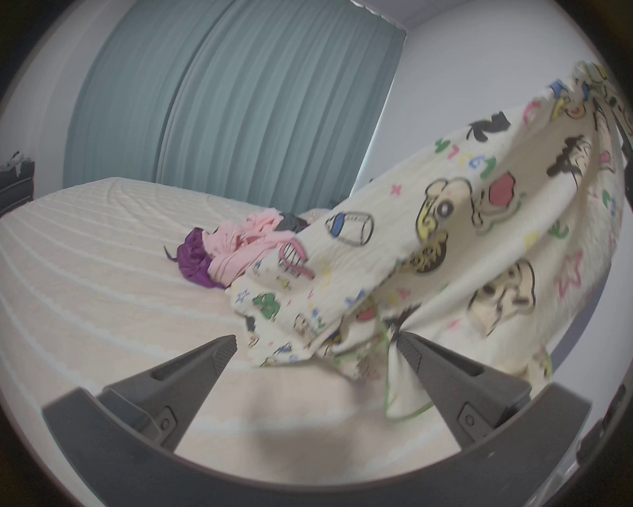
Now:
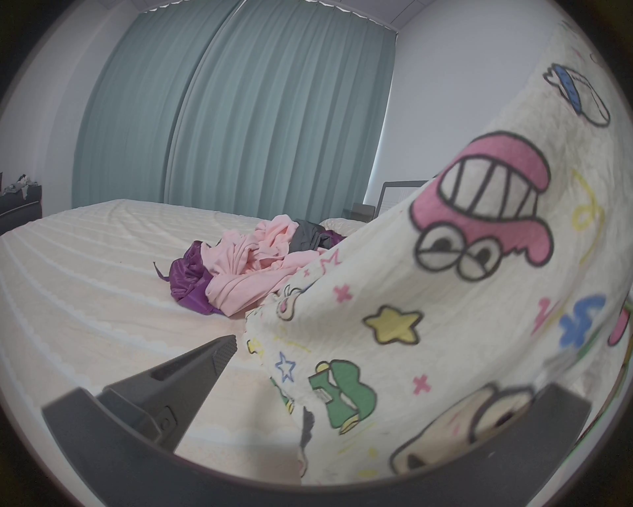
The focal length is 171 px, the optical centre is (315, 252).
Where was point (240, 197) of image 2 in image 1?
[231, 182]
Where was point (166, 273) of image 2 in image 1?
[174, 255]
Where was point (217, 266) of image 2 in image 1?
[214, 252]
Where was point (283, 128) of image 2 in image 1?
[278, 115]
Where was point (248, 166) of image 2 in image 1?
[241, 151]
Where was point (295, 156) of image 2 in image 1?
[288, 145]
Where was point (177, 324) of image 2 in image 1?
[188, 294]
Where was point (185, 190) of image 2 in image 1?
[177, 173]
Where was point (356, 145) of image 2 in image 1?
[348, 137]
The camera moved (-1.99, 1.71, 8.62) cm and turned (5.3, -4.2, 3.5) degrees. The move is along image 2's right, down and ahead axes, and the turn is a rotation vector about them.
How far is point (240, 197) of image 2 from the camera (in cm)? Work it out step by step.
Same point in image 1: (231, 182)
Lens distortion: too large to triangulate
Depth ≈ 130.2 cm
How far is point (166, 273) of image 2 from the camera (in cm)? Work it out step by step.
Same point in image 1: (174, 255)
Lens distortion: too large to triangulate
Depth ≈ 25.7 cm
